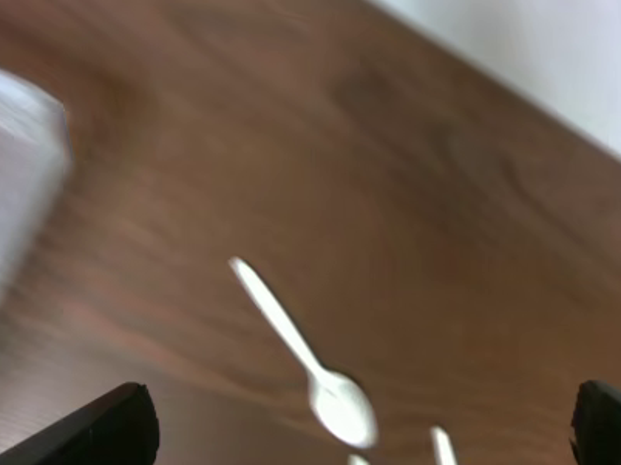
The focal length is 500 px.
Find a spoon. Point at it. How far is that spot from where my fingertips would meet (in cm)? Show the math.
Where the fingertips would meet: pixel (354, 422), depth ≈ 9.5 cm
Spoon: pixel (340, 405), depth ≈ 38.4 cm
Ahead = object depth - fingertip depth = 38.4 - 9.5 = 28.9 cm
Right of the fingertips ≈ -1.1 cm
Down from the fingertips ≈ 9.3 cm
Total distance = √(ahead² + right² + down²) = √(28.9² + (-1.1)² + 9.3²) = 30.4 cm
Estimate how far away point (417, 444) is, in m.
0.403
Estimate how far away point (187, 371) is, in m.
0.355
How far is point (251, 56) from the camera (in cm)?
39.7
